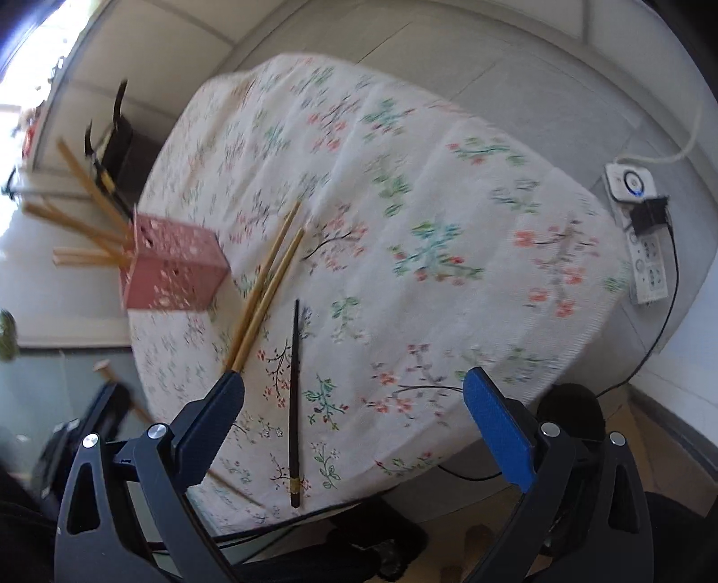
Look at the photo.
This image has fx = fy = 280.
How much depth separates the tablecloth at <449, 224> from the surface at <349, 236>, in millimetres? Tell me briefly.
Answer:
Just about 35 mm.
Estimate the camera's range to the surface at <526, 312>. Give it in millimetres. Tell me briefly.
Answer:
The depth is 129 mm.
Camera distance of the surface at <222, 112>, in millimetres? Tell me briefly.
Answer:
Estimated at 290 mm.
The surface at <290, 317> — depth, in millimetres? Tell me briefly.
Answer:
The depth is 212 mm.
